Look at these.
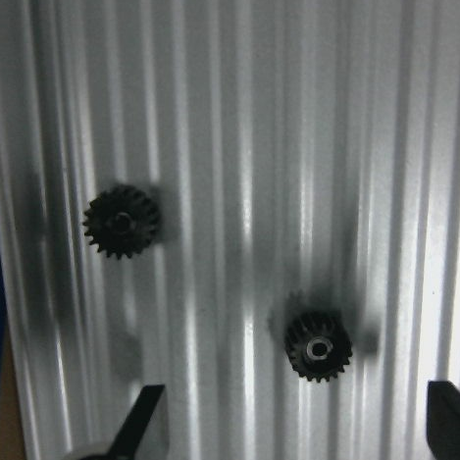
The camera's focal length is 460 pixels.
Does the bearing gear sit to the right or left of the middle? left
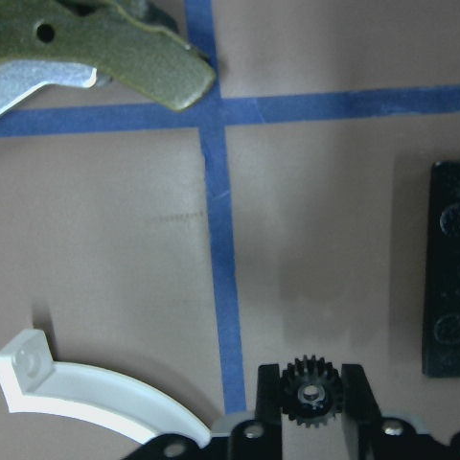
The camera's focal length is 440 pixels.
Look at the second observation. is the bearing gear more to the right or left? right
